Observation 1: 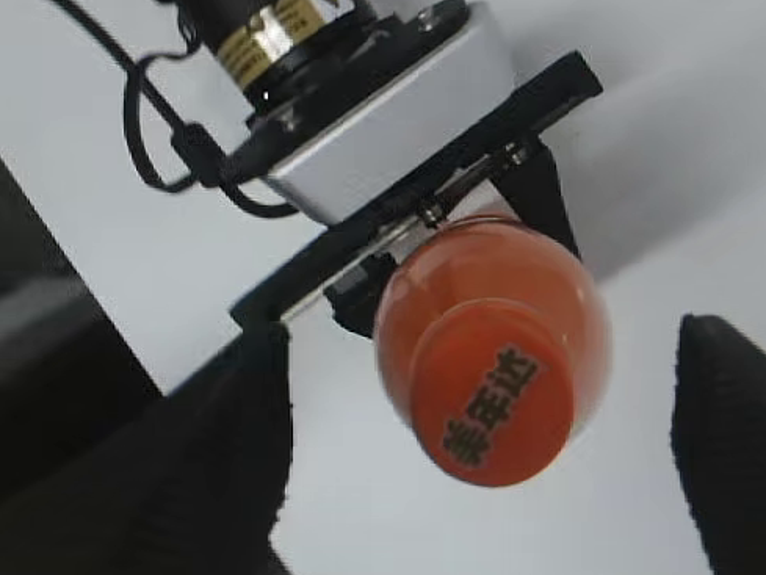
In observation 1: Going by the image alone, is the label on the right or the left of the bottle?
left
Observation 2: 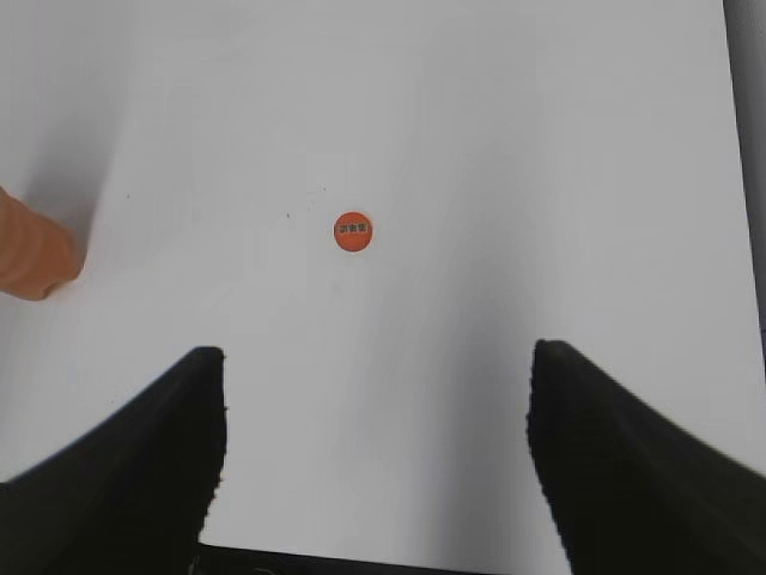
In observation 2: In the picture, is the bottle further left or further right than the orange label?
left
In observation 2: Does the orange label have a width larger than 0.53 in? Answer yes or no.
yes
